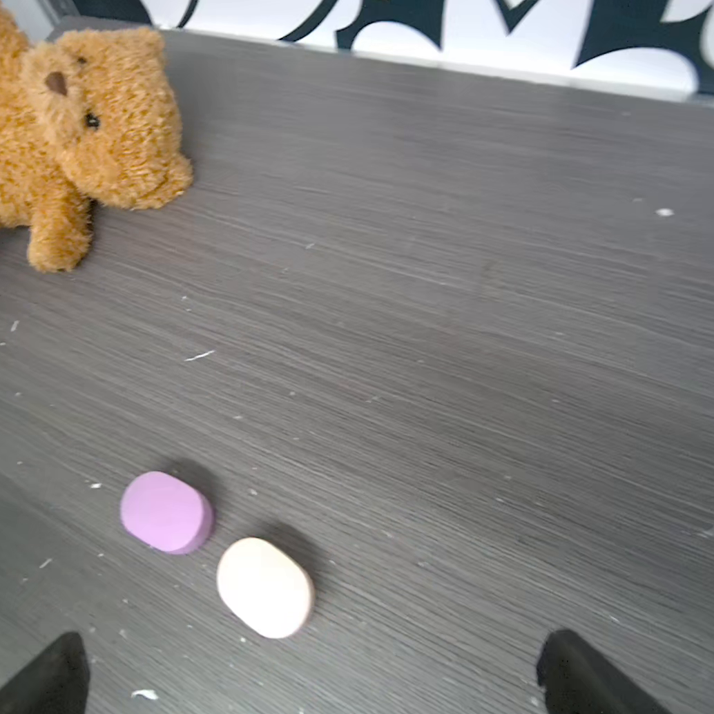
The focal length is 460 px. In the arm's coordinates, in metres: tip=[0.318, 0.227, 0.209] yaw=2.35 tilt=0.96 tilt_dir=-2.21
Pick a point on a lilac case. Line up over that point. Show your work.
Lilac case: pixel (166, 513)
Where the gripper would land: (388, 645)
Offset right in the picture ≈ -0.132 m
Offset up in the picture ≈ 0.071 m
Picture right, in the arm's axes = (cos(yaw), sin(yaw)) = (cos(2.35), sin(2.35)) = (-0.703, 0.711)
Picture up, in the arm's axes = (-sin(yaw), cos(yaw)) = (-0.711, -0.703)
Move = offset right × picture right + offset up × picture up = -0.132 × (-0.703, 0.711) + 0.071 × (-0.711, -0.703) = (0.042, -0.144) m
Target = tip + move = (0.318, 0.227) + (0.042, -0.144) = (0.360, 0.083) m
Length of the move = √(0.042² + (-0.144)²) = 0.150 m
Lined up before the move (within 0.02 m)? 0.150 ≥ 0.02, so no
